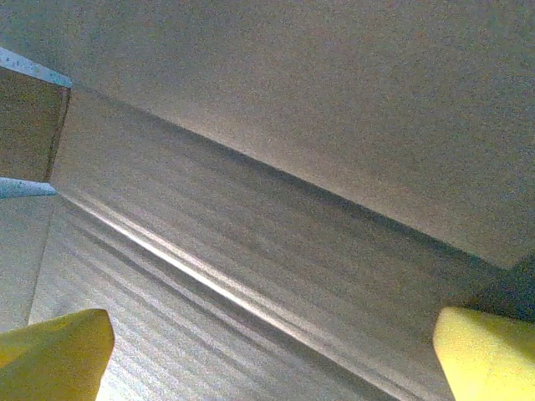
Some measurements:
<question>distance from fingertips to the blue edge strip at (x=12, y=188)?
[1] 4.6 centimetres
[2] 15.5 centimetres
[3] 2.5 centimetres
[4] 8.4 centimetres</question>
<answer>2</answer>
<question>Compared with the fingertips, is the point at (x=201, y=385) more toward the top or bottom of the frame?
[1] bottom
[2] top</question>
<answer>1</answer>
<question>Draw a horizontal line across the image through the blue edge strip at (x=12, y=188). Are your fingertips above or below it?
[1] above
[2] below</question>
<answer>2</answer>
